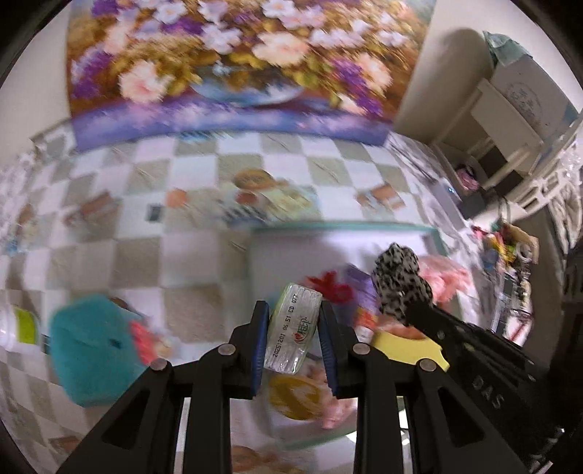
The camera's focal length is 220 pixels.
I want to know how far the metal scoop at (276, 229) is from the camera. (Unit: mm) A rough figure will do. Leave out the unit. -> not in frame
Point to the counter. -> (204, 255)
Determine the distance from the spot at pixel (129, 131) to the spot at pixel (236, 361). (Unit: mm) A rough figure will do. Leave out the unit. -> 376
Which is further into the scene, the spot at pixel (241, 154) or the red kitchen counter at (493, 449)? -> not in view
